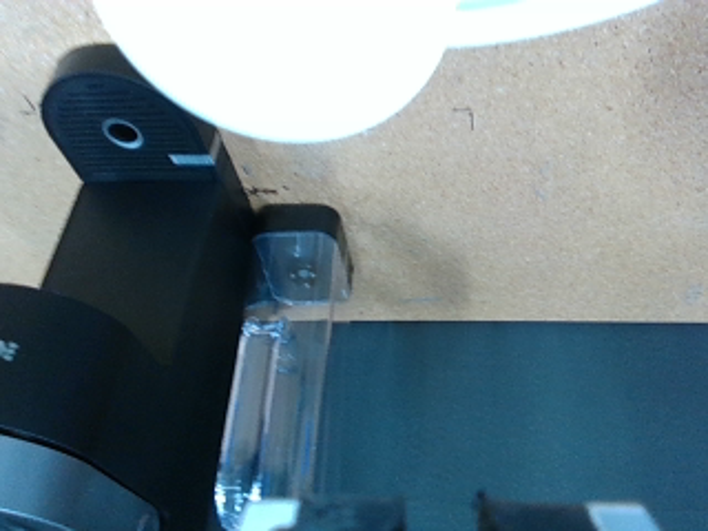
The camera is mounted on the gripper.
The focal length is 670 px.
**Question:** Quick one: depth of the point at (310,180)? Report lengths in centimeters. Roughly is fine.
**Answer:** Estimated at 57 centimeters.

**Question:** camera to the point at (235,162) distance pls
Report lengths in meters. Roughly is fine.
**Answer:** The point at (235,162) sits about 0.56 meters away.

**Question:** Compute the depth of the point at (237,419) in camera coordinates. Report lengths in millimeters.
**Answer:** It's 447 millimeters away.

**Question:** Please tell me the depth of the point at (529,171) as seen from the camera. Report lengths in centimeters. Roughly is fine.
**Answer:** It's about 54 centimeters away.

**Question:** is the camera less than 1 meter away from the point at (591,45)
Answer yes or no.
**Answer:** Yes

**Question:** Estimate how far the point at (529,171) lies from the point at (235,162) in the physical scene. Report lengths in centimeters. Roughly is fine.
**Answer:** My estimate is 24 centimeters.

